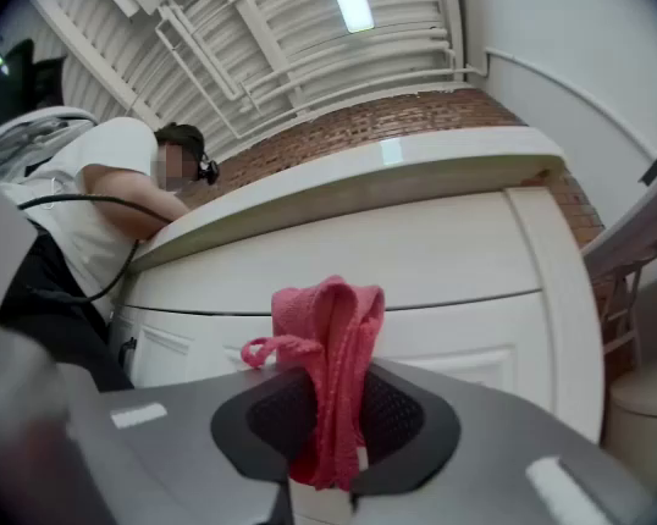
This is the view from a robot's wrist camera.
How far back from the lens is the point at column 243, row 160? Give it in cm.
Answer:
157.4cm
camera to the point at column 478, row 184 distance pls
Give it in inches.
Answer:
4.8in
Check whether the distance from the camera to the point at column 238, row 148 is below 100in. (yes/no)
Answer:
yes
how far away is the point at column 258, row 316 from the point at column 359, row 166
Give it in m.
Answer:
0.153m
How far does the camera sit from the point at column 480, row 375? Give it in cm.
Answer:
7.9cm
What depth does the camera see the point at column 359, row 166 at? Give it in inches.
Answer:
5.4in
